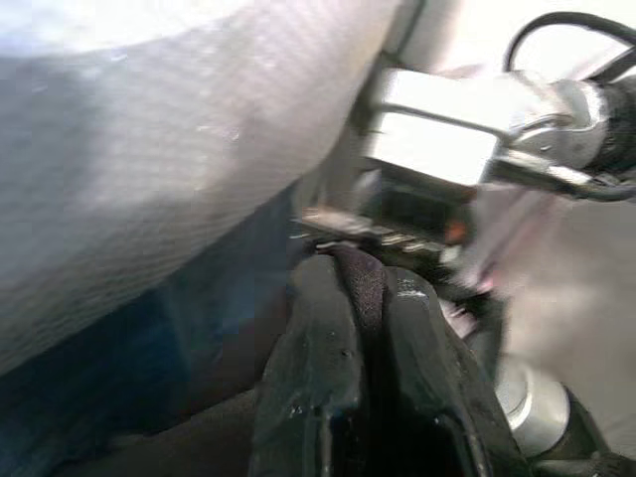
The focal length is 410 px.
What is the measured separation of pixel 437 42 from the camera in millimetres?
489

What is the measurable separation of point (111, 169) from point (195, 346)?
0.733ft

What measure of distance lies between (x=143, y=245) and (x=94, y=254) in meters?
0.03

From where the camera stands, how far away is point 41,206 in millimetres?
153

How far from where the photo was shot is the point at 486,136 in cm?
14.7

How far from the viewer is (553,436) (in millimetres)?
290

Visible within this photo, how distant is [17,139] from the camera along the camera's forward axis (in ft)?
0.43

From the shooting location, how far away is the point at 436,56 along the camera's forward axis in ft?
1.62

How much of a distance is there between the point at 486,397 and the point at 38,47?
0.15 m

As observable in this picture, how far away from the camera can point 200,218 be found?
252mm

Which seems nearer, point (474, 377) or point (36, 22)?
point (474, 377)

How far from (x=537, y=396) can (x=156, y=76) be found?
1.036 ft

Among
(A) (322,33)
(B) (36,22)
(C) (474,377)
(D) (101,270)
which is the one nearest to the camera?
(C) (474,377)

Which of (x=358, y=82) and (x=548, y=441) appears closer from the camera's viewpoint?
(x=548, y=441)

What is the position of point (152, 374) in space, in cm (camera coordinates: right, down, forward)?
(-13.2, 10.7, 31.5)

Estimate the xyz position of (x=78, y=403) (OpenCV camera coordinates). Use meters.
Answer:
(-0.160, 0.109, 0.265)

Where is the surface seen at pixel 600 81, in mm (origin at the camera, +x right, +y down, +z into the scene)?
(169, -94, 243)

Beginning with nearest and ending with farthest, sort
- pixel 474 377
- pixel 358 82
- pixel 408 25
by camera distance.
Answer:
pixel 474 377
pixel 358 82
pixel 408 25

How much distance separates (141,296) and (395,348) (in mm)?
231

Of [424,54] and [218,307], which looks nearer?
[218,307]

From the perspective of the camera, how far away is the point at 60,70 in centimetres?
12.9

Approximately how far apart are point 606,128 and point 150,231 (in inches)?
10.05

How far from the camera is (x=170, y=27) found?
0.499 ft
